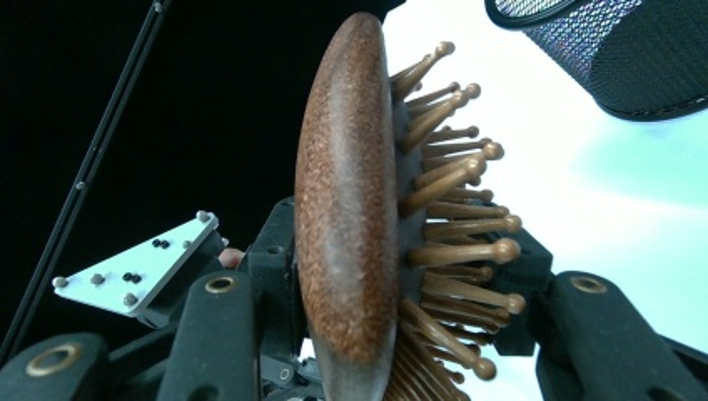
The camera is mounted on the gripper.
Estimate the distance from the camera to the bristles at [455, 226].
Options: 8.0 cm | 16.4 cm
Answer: 8.0 cm
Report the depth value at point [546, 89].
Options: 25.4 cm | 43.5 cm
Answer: 25.4 cm
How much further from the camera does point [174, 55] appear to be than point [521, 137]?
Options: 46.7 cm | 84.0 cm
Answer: 84.0 cm
